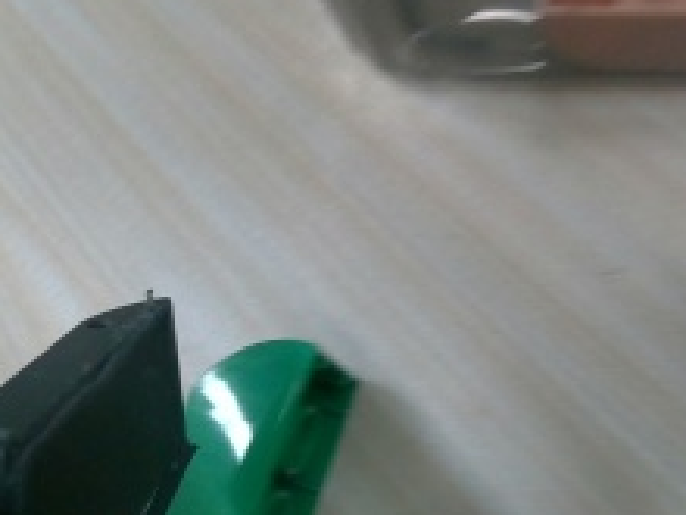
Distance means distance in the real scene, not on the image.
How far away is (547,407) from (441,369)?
23mm

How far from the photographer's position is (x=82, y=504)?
7.0 cm

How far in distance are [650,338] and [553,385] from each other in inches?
0.86

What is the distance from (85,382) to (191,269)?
3.72 inches

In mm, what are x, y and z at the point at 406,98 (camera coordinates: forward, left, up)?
(168, -16, 39)

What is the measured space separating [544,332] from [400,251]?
37 mm

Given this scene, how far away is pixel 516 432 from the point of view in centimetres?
13.3

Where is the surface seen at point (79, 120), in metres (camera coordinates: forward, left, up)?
(0.193, 0.071, 0.037)

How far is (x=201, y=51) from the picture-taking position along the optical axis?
191 millimetres

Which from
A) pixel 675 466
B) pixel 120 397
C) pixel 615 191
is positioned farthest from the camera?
pixel 615 191

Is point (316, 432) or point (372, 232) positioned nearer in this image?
point (316, 432)

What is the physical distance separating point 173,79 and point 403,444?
0.116 meters

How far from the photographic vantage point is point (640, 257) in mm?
139

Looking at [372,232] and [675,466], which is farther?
[372,232]

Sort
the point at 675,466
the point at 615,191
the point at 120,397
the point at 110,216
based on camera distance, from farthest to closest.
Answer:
the point at 110,216
the point at 615,191
the point at 675,466
the point at 120,397

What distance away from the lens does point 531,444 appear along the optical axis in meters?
0.131

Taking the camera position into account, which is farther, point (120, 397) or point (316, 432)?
point (316, 432)

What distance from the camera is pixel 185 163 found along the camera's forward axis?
0.179 meters

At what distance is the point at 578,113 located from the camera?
0.155 m

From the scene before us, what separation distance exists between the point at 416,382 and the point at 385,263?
28mm

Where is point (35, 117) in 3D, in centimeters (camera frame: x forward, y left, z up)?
(19.8, 8.4, 3.9)

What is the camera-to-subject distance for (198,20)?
196mm

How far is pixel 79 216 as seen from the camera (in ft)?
0.594
